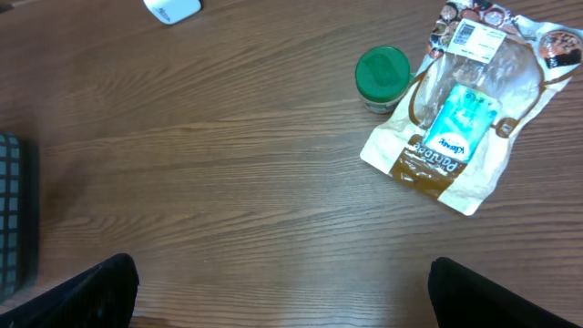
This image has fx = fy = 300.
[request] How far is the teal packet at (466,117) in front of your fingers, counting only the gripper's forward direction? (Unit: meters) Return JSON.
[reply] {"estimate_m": 0.232}
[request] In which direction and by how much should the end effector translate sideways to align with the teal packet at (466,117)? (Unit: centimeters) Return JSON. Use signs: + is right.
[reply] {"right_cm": 18.6}
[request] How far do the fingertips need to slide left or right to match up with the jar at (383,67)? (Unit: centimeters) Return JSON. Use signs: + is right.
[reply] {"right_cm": 11.2}
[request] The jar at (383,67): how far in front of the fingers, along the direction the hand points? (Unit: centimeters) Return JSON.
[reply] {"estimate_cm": 30.0}
